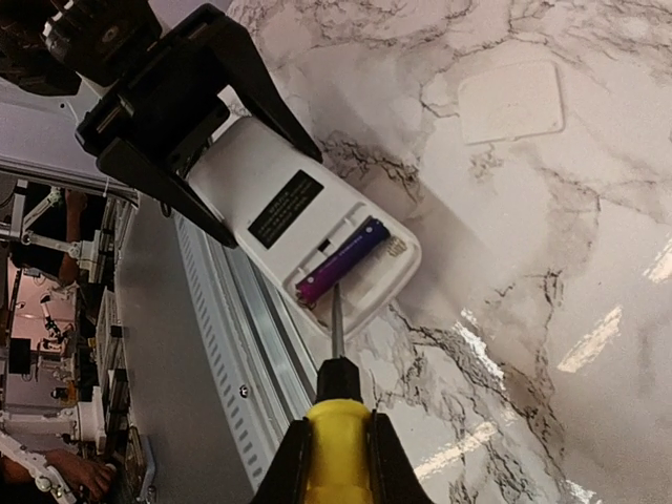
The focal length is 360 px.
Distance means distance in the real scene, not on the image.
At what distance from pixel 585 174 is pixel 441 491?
146mm

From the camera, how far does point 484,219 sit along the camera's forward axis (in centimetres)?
14.3

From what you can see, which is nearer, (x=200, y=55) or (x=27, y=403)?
(x=200, y=55)

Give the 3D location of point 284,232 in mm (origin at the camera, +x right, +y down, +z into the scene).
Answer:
(-19, -7, 155)

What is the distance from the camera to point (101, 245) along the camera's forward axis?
1.131 meters

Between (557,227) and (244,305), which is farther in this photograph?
(244,305)

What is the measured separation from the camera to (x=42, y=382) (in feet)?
7.833

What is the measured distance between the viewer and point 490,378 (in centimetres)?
13.0

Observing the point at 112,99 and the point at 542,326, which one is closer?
the point at 542,326

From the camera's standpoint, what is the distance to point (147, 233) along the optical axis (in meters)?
0.580

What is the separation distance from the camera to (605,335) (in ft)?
0.323

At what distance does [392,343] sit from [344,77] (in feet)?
0.573

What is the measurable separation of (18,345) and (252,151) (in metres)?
3.621

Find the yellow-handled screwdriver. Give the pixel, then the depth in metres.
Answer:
(336, 436), 0.080 metres

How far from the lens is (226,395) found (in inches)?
11.24

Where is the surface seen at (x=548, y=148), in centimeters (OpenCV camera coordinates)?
(8.9, -4.1, 12.4)

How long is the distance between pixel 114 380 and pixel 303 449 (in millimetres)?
702

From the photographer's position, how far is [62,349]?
2562mm
